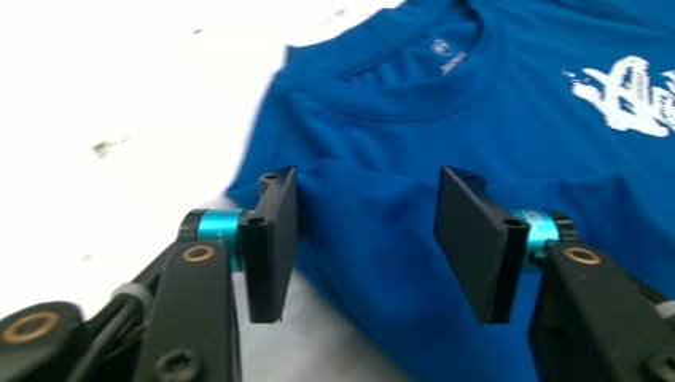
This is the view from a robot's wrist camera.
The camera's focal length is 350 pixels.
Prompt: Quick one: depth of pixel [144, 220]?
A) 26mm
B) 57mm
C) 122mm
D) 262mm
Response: C

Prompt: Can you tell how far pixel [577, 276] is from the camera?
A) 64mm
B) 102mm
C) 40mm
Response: A

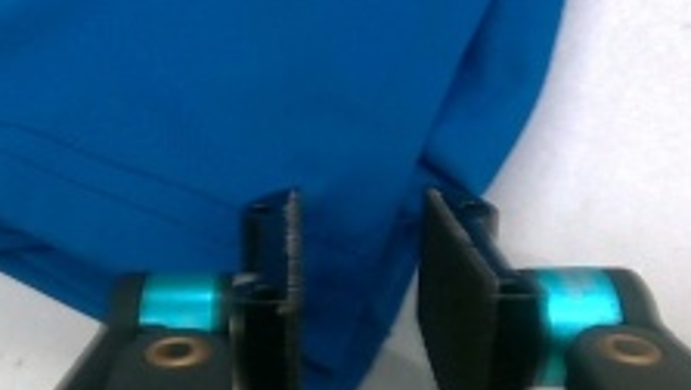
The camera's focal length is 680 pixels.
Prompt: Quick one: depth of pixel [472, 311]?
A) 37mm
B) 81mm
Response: B

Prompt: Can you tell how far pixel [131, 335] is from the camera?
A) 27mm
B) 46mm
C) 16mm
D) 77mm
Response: D

